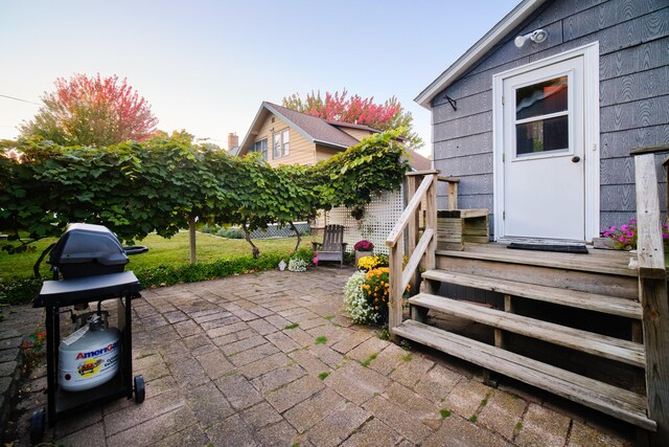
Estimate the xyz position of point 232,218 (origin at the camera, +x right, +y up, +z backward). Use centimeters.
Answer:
(-206, 11, -552)

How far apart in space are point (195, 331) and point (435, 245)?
8.57 feet

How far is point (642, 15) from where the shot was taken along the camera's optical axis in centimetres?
272

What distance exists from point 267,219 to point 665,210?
223 inches

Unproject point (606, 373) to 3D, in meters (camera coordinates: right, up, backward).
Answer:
(1.96, -1.08, -1.97)

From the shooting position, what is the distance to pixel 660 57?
2.64 m

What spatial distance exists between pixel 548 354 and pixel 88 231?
3.36 m

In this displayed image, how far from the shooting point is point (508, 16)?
339 cm

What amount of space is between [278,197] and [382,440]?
463 centimetres

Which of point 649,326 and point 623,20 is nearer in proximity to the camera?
point 649,326

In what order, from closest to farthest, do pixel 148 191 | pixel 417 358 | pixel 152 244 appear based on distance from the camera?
pixel 417 358 < pixel 148 191 < pixel 152 244

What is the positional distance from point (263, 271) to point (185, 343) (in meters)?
3.12

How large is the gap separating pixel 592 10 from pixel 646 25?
0.53 metres

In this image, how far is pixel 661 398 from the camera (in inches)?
50.9

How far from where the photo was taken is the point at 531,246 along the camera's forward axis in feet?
9.59

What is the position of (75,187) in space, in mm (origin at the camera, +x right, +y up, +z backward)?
(-3367, 463, -3551)

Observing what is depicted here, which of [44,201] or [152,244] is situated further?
[152,244]

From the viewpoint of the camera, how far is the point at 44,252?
360 centimetres

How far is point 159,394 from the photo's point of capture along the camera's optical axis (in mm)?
1808

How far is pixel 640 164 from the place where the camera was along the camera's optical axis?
1806 millimetres

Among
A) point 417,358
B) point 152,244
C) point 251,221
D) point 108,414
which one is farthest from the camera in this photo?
point 152,244

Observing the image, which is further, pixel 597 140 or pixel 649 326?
pixel 597 140

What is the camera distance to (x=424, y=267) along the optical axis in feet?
9.82
